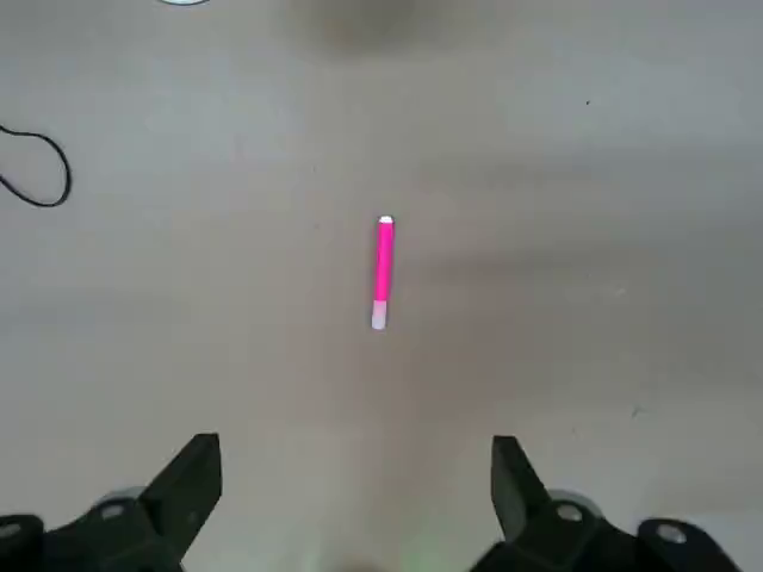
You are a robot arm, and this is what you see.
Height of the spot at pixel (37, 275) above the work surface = 0.000 m
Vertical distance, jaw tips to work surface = 0.390 m
